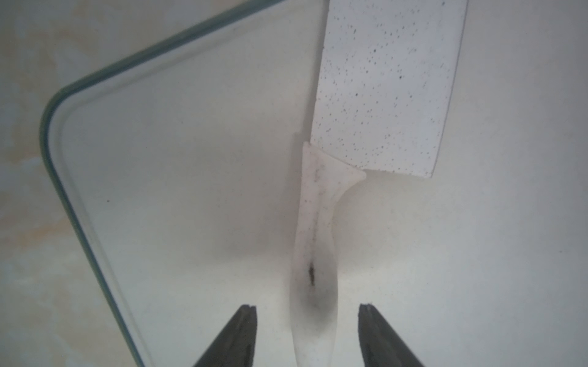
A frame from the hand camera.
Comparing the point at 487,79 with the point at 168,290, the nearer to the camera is the point at 487,79.
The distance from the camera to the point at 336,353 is 13 centimetres.
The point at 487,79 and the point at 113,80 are 21 centimetres apart.
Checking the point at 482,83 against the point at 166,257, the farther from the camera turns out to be the point at 166,257.
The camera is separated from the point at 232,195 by 12 centimetres.
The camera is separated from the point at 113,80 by 12 centimetres.
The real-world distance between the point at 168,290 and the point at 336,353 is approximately 12 centimetres.
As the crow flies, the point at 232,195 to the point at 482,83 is 15 centimetres.
